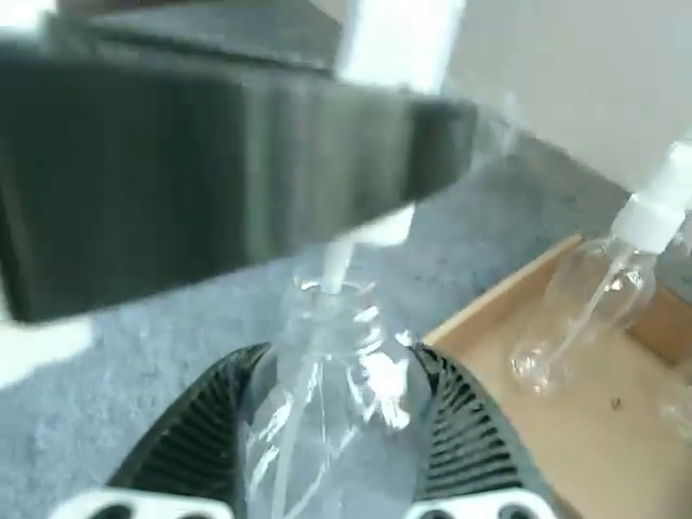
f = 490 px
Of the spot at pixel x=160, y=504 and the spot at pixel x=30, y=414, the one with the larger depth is the spot at pixel x=30, y=414.
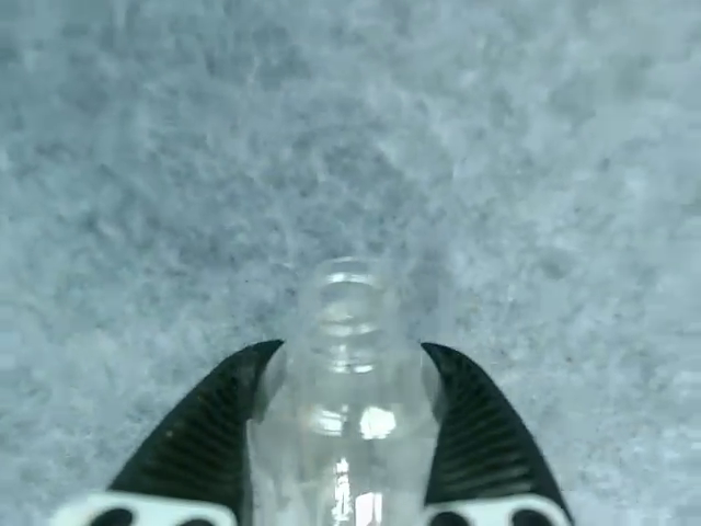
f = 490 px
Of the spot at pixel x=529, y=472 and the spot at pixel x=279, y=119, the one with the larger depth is the spot at pixel x=279, y=119.
